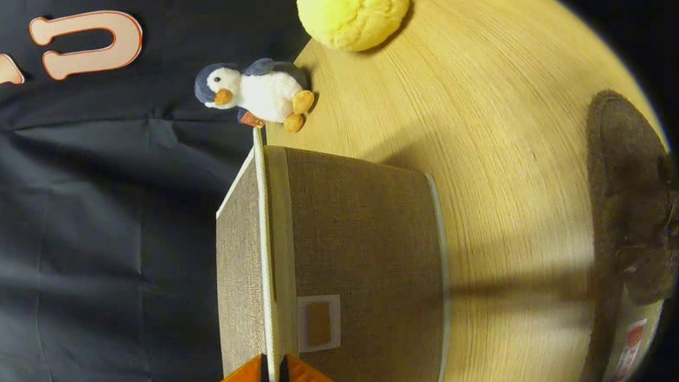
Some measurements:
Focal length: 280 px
Question: What's the depth to the storage box seen at [368, 264] in mm?
Answer: 184

Question: What is the direct line distance between the point at [458, 133] and the storage box seen at [368, 264] in mm?
Answer: 186

Question: How much distance lies between the point at [415, 210] and the point at [276, 143], point to point in mm?
Answer: 481

